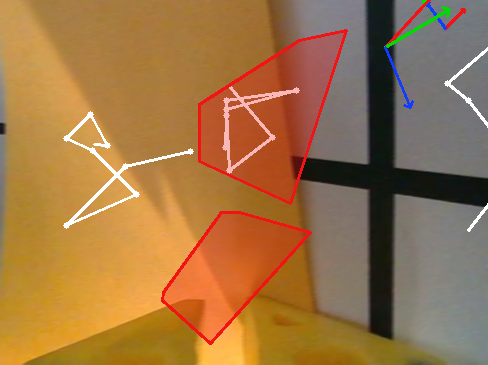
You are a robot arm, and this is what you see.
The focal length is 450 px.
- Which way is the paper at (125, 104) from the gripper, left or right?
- Left
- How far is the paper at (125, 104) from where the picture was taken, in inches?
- 4.0 inches
